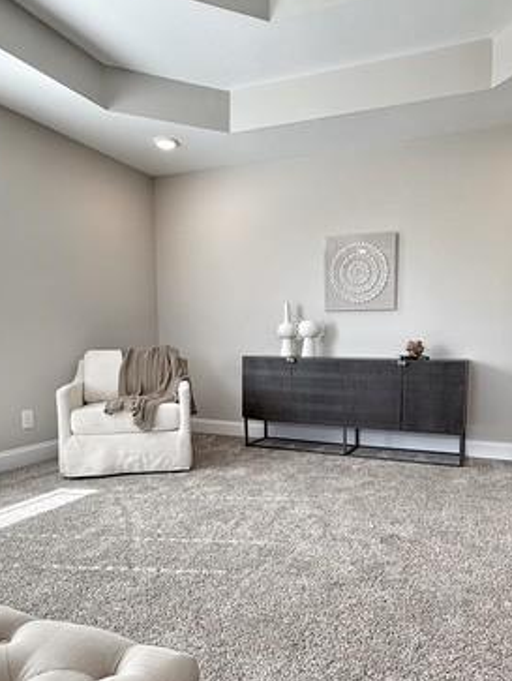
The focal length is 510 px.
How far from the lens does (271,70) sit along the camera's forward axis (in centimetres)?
367

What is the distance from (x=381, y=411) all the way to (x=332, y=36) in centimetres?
245

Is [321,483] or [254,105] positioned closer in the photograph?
[321,483]

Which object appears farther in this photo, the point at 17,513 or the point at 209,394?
the point at 209,394

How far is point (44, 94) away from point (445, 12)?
2.47 metres

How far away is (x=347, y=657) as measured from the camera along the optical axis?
1402 mm

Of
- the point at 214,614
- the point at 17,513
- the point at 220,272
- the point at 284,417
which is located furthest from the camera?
the point at 220,272

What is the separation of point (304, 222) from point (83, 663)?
403cm

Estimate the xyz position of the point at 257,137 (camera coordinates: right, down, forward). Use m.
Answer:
(0.05, -1.51, 4.05)

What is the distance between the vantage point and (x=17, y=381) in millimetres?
3831

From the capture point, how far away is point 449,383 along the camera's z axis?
3520 millimetres

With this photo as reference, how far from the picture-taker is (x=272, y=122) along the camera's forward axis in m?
3.83

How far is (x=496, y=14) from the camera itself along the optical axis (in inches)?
114

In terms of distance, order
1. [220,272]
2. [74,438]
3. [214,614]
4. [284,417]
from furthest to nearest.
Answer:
[220,272]
[284,417]
[74,438]
[214,614]

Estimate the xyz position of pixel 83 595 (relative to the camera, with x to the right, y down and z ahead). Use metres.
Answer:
(-0.62, 0.94, 1.84)

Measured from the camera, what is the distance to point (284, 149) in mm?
4315

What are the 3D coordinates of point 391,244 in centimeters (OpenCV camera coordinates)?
(110, -74, 407)

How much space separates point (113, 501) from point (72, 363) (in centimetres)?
165

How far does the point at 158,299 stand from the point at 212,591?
3.67 m

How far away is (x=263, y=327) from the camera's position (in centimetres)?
465

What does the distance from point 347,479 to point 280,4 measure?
281 cm

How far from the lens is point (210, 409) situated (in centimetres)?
494
